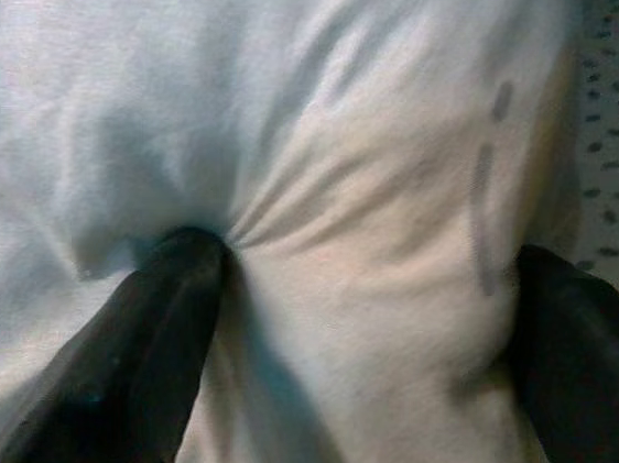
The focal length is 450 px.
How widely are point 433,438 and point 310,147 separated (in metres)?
0.06

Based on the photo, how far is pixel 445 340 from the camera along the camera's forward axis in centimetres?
7.5

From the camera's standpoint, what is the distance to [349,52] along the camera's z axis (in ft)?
0.24

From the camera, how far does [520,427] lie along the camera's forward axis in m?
0.08

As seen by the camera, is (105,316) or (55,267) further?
(55,267)

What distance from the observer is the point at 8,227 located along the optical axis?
0.09 metres

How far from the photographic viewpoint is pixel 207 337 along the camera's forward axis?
88mm

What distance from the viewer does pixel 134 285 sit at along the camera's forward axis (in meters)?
0.07

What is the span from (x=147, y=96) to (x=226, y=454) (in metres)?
0.07

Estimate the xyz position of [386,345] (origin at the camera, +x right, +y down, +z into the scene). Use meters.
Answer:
(0.013, 0.020, 0.077)

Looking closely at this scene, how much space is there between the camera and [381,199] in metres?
0.08

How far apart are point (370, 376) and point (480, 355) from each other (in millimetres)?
19

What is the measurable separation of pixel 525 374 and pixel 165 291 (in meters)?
0.06

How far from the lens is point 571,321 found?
0.226 ft

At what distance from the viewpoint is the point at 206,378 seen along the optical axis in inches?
3.76

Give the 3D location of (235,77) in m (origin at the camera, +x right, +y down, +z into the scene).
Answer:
(-0.013, -0.027, 0.078)

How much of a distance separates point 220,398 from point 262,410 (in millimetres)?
10

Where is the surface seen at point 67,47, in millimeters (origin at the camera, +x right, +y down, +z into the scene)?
(-43, -33, 81)

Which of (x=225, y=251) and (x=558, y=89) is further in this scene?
(x=225, y=251)

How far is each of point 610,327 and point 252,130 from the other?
0.07 m
